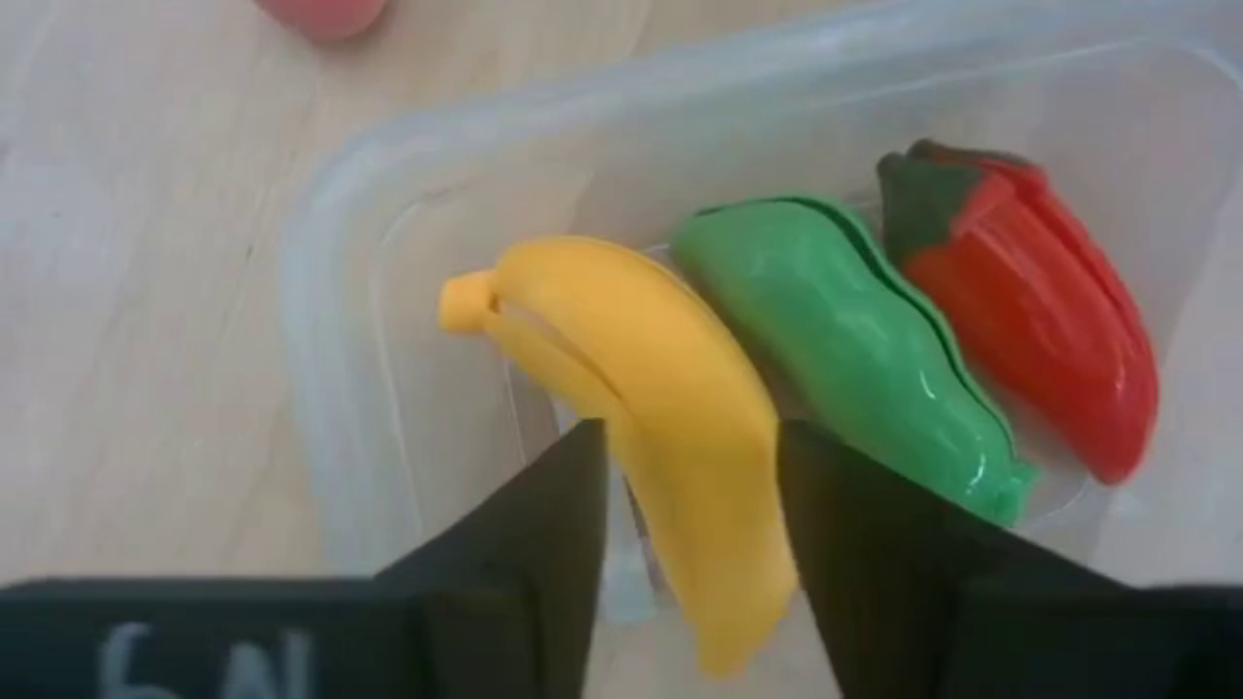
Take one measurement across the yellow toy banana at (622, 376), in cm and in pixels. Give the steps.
Real size ≈ 8.4 cm
Opposite edges: (521, 243), (790, 597)
Apparent size = √((790 − 521)² + (597 − 243)²) = 445 px
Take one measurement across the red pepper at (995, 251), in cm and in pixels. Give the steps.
Real size ≈ 7.8 cm
Opposite edges: (913, 146), (1147, 443)
Apparent size = √((1147 − 913)² + (443 − 146)²) = 378 px
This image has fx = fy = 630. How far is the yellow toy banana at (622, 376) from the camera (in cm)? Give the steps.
Distance from the camera = focal length × real size ÷ apparent size = 630 × 8.4 ÷ 445 = 11.9 cm
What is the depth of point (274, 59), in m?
0.146
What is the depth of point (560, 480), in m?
0.082
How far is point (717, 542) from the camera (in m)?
0.114
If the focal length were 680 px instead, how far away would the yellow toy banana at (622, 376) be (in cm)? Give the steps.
Distance from the camera = focal length × real size ÷ apparent size = 680 × 8.4 ÷ 445 = 12.8 cm
